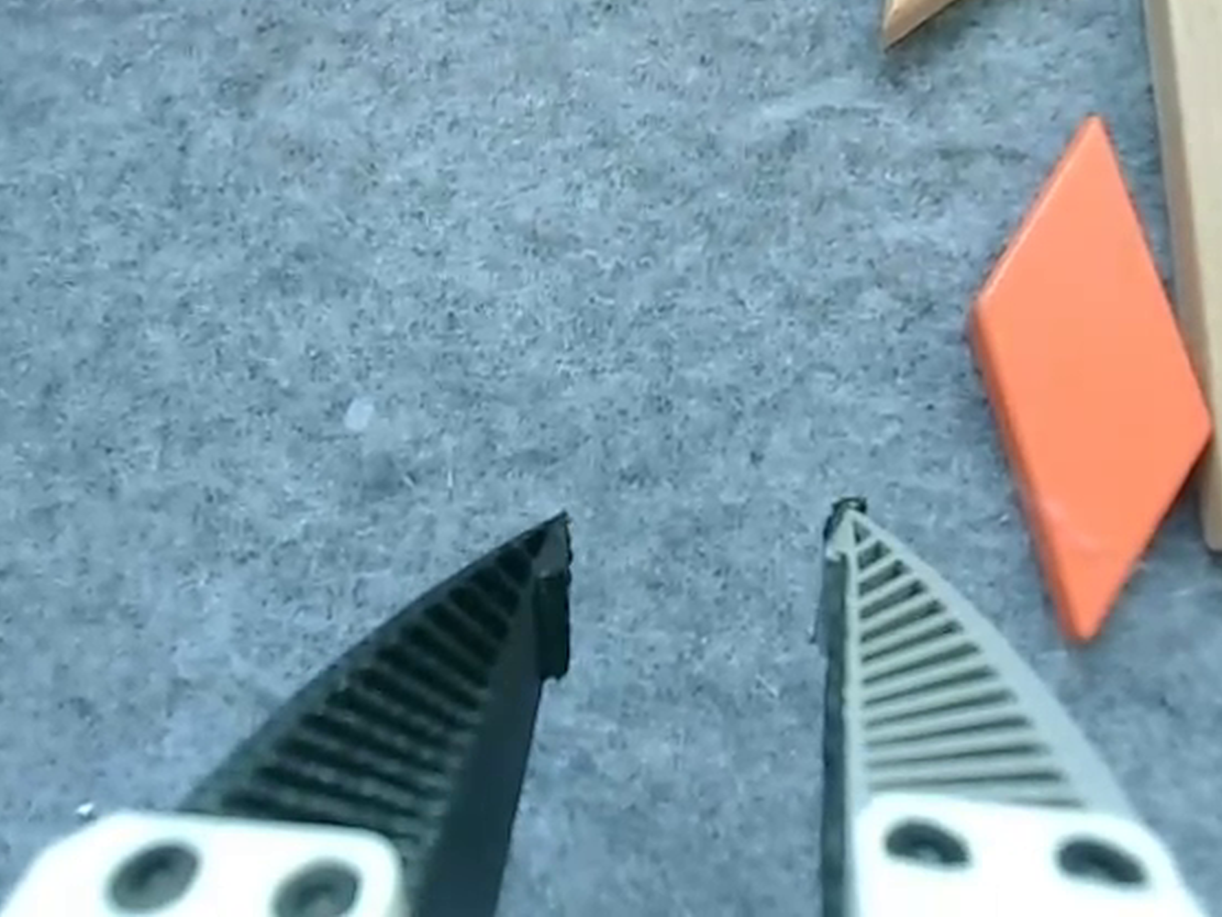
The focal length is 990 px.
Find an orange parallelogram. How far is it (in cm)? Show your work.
Pixel: (1089, 379)
Opposite edges: (993, 409), (1186, 348)
Span in the image = √((1186 - 993)² + (409 - 348)²) = 202 px
Real span ≈ 2.6 cm
Depth = focal length · real span / span in the image = 990 · 2.6 / 202 = 12.7 cm
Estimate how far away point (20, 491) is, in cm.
17.0
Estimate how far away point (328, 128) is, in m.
0.174
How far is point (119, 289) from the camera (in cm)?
17.5
